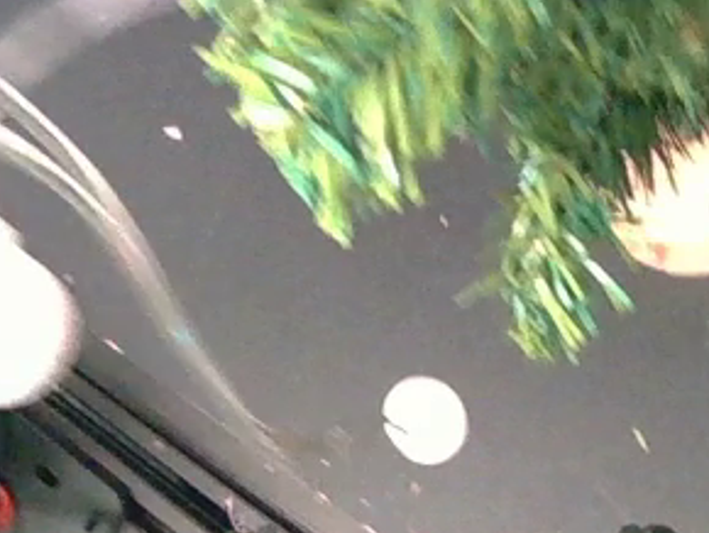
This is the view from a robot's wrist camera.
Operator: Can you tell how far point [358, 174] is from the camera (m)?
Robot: Point [358, 174] sits about 0.184m away.
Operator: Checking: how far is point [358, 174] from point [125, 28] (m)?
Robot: Straight line: 0.397m.
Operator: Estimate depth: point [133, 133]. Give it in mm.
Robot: It's 521mm away.
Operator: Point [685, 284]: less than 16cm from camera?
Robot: No
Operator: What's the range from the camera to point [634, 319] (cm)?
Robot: I'd estimate 40.9cm.
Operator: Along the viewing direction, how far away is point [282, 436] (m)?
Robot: Somewhere near 0.452m.
